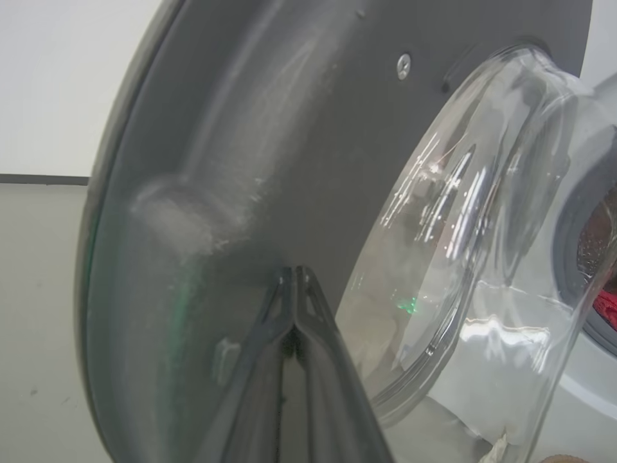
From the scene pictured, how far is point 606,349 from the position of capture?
1.370ft

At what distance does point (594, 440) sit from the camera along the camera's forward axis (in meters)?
0.435

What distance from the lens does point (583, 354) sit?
435 millimetres

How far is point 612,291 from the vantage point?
0.447m

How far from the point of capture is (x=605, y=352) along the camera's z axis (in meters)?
0.419

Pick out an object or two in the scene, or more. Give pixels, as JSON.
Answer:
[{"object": "washing machine door", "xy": [241, 193]}]

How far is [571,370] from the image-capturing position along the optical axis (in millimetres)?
449

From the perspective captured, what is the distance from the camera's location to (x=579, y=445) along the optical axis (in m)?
0.452
